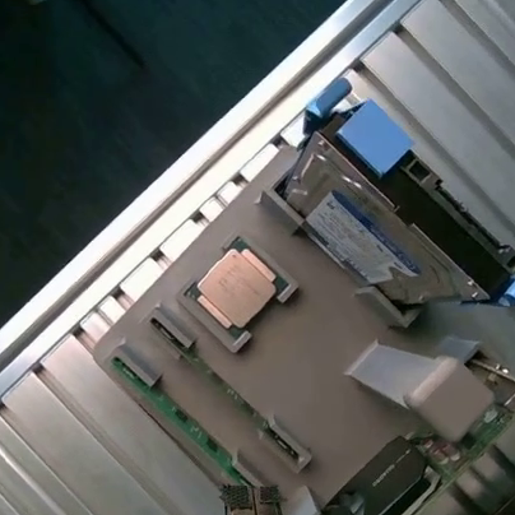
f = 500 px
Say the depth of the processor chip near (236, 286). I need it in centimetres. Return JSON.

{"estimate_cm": 34.0}

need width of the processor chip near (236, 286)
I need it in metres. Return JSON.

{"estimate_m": 0.048}

